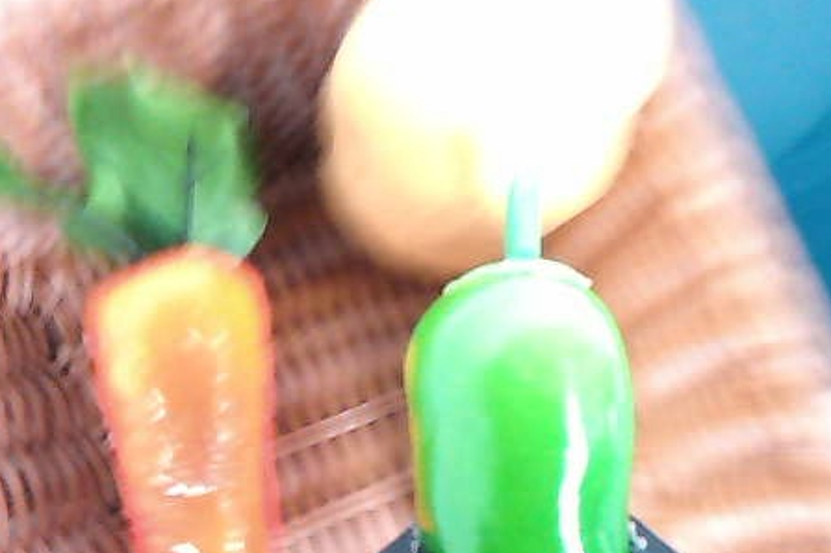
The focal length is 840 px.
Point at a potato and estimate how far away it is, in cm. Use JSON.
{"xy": [486, 84], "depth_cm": 17.8}
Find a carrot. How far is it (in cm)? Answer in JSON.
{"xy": [190, 438], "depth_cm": 20.0}
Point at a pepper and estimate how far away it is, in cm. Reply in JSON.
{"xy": [524, 487], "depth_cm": 10.1}
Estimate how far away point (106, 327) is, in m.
0.197
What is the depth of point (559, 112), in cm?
18.5
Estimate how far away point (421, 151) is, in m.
0.186
